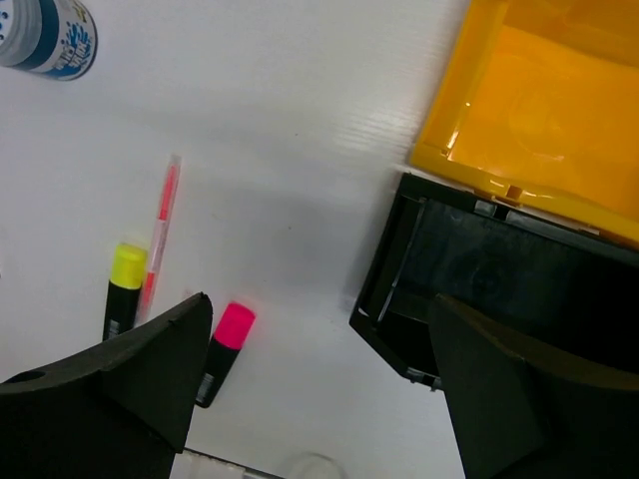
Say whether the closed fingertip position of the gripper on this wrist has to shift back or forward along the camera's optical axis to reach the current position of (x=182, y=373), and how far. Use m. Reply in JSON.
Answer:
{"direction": "back", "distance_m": 0.033}

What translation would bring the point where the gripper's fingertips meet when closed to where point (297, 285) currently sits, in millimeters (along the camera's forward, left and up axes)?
(177, 22, -13)

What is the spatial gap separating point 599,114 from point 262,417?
1.188 feet

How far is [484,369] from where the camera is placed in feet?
0.322

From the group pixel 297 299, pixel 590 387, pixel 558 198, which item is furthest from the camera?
pixel 297 299

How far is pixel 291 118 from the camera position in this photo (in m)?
0.298

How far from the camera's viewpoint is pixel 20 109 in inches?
12.79

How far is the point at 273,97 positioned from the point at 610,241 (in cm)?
24.1

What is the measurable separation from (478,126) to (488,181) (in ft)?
0.264

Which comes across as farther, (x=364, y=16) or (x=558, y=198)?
(x=364, y=16)

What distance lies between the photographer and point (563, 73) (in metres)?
0.266

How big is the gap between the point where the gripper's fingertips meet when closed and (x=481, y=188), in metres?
0.127

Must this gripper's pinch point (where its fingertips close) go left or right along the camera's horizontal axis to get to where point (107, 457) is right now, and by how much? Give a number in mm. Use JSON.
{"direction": "left", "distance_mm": 40}

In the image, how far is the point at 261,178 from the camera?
311 mm

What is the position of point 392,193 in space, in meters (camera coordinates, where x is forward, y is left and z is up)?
(0.300, -0.050, 0.039)

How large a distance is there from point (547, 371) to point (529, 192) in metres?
0.166

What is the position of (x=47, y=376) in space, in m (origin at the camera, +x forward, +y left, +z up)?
(0.073, 0.053, -0.025)

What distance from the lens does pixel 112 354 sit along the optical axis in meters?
0.087

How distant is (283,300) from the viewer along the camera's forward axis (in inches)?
13.00

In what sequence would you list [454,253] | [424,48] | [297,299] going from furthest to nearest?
1. [297,299]
2. [454,253]
3. [424,48]

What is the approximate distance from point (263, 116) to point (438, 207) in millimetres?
150

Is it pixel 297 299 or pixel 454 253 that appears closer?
pixel 454 253

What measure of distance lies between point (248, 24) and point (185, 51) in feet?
0.175

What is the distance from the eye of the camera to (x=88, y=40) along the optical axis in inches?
11.57

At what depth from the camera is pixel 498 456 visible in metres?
0.091

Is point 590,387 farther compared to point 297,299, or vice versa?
point 297,299

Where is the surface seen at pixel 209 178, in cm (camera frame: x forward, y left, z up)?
(31.6, 9.5, 5.3)
